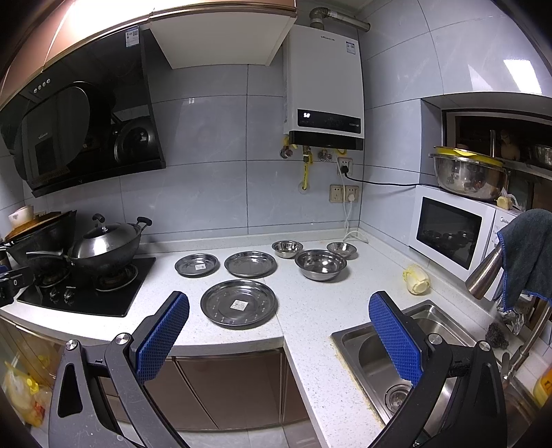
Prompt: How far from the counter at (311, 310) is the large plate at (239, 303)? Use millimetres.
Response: About 197mm.

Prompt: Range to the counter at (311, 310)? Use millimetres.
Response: About 538mm.

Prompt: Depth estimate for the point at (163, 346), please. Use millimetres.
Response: About 79mm.

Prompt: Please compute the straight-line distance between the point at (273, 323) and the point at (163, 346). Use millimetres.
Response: About 446mm.

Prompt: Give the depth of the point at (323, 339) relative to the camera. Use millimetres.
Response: About 433mm.

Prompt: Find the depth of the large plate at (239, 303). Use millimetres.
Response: About 558mm.

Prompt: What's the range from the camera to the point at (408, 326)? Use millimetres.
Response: About 75mm.

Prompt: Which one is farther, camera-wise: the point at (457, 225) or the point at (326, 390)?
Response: The point at (457, 225).

